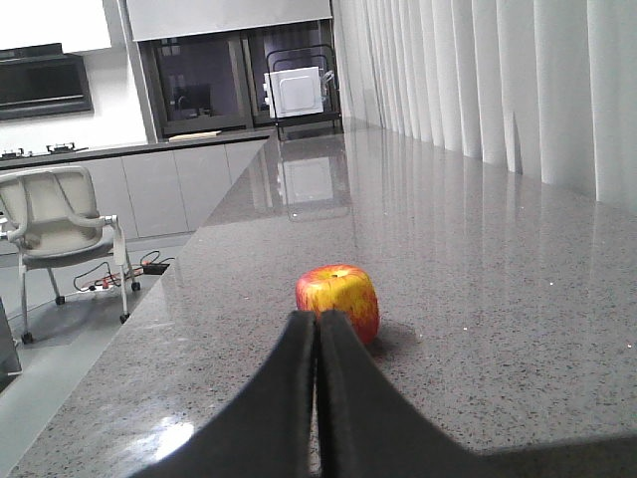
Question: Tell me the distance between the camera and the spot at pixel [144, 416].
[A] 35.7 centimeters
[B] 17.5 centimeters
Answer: A

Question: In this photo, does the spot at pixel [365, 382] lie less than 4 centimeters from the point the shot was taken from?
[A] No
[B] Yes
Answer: A

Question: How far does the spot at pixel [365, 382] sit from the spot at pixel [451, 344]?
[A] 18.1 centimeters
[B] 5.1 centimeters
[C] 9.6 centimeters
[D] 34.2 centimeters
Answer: D

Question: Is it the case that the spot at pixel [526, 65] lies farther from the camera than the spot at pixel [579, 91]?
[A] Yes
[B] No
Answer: A

